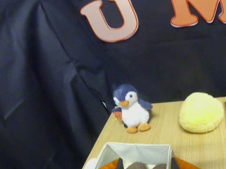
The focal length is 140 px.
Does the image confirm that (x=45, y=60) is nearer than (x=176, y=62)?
No

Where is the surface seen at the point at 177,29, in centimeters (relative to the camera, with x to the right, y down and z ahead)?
(26.6, -29.5, 54.2)

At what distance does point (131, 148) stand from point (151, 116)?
0.315 meters

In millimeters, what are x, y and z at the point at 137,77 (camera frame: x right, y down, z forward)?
(142, -51, 825)

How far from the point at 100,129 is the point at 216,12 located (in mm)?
1104

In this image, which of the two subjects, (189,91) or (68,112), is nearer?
(189,91)

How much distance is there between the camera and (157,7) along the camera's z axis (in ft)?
1.717

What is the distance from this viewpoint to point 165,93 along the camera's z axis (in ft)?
2.573

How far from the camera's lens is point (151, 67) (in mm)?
736

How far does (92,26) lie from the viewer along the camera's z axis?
0.751 meters

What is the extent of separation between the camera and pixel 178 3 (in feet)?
1.510

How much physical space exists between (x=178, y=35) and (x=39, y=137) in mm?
966

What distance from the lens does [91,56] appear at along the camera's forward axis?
2.956 feet

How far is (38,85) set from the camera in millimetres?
805

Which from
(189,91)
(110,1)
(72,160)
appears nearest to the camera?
(110,1)

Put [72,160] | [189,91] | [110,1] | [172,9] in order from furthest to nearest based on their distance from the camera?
[72,160] → [189,91] → [110,1] → [172,9]

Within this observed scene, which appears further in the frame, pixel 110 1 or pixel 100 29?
pixel 100 29

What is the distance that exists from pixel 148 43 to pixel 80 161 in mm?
989

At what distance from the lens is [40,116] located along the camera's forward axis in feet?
2.502

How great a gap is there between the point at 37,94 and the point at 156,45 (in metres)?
0.739

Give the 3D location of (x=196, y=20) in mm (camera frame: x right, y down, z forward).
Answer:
(325, -337, 465)

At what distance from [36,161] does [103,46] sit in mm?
880

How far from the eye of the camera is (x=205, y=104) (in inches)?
15.87
